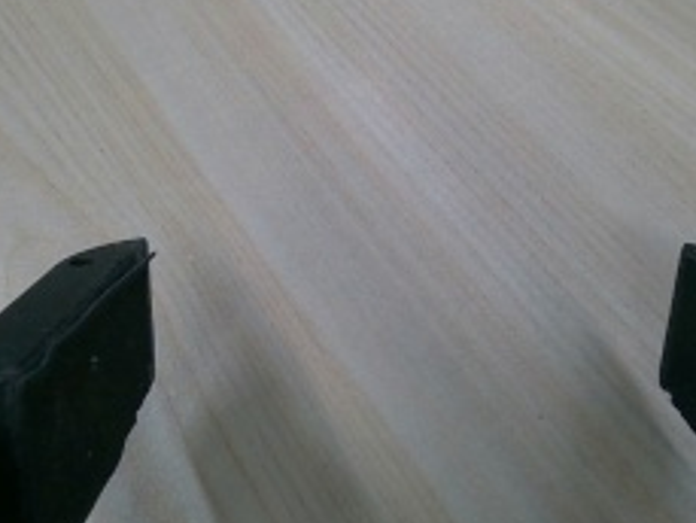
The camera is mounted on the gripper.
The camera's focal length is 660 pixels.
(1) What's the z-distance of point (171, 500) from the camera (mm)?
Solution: roughly 107mm
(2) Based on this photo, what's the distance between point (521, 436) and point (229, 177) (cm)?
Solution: roughly 7.2cm
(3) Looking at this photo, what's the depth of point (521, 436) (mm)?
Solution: roughly 109mm
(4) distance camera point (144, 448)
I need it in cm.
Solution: roughly 11.0cm
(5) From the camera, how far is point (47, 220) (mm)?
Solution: roughly 128mm
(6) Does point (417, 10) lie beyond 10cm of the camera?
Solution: yes
